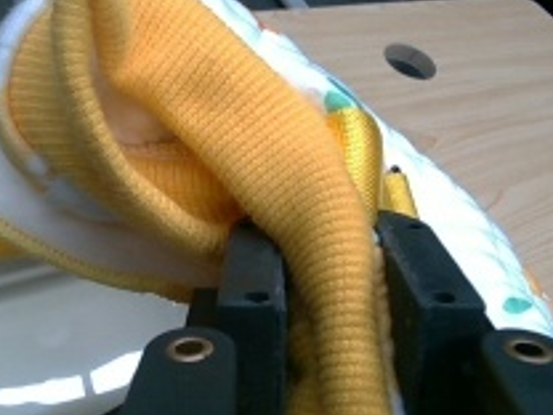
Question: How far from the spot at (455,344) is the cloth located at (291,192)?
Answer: About 3.3 centimeters, straight-line.

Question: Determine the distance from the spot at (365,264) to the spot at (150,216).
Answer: Around 3.6 centimeters.

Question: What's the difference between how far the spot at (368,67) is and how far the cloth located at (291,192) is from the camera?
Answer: The spot at (368,67) is 39.8 centimeters farther back.

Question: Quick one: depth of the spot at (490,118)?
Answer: 49.1 centimeters or so.

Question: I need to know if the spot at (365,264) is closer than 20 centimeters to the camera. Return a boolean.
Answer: true

